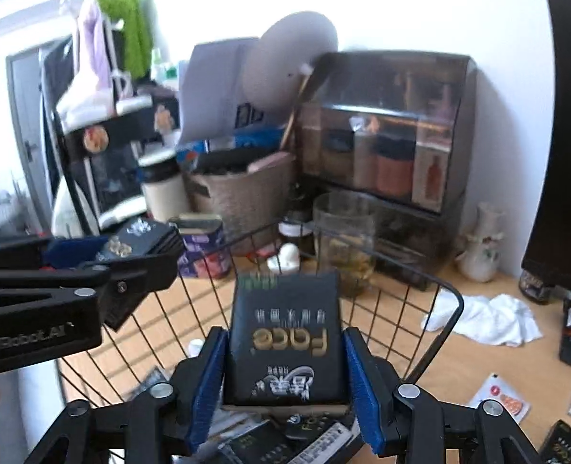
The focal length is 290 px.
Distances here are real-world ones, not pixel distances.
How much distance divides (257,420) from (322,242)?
0.711 ft

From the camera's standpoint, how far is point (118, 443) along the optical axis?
5.5cm

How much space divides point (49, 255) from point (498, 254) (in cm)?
50.5

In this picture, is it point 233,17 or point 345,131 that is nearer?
point 345,131

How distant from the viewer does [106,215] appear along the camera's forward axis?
767 millimetres

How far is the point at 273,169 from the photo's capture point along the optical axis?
0.44 meters

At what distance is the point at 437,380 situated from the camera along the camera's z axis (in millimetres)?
245

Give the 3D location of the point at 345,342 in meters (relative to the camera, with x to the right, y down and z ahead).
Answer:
(0.023, 0.042, 0.104)

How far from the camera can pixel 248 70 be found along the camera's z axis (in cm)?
39.3

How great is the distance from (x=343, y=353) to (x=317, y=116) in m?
0.37

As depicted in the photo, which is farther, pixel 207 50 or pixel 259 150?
pixel 259 150

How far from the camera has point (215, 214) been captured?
17.71 inches

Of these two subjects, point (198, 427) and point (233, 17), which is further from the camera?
point (233, 17)

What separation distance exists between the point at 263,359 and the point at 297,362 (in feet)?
0.04

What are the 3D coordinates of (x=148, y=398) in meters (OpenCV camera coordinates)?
(-0.038, 0.045, 0.065)

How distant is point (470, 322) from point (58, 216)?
2.204ft

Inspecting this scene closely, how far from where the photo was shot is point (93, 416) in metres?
0.06

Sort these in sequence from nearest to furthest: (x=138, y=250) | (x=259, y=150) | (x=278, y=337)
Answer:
(x=278, y=337), (x=138, y=250), (x=259, y=150)

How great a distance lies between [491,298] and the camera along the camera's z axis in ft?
1.12

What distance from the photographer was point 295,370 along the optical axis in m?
0.10

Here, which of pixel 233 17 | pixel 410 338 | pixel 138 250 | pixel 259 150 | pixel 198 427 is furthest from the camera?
pixel 233 17

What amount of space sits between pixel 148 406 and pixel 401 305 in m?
0.35

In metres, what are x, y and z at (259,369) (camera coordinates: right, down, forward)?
(-0.009, 0.049, 0.096)
